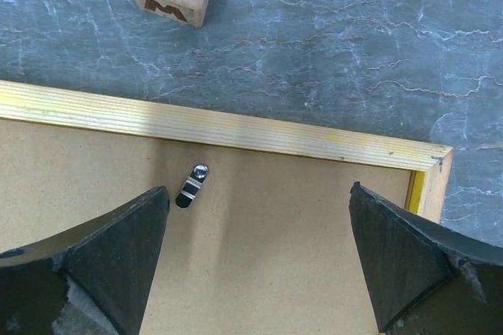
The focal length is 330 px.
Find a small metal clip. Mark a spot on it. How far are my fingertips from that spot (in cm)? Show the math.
Where the fingertips would meet: pixel (258, 192), depth ~ 15.0 cm
Small metal clip: pixel (198, 175), depth ~ 16.1 cm
Ahead = object depth - fingertip depth = 16.1 - 15.0 = 1.1 cm
Right of the fingertips ~ -3.0 cm
Down from the fingertips ~ -0.7 cm
Straight-line distance = sqrt(ahead**2 + right**2 + down**2) = sqrt(1.1**2 + (-3.0)**2 + (-0.7)**2) = 3.3 cm
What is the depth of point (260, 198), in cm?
17.4
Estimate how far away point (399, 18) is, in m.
0.175
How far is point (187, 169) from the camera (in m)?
0.163
